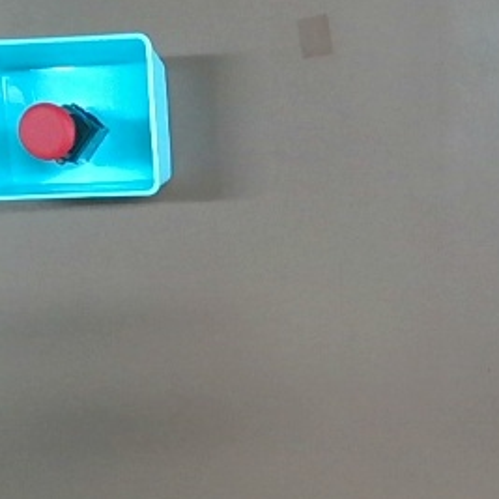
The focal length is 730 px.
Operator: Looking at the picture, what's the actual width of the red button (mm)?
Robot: 39 mm
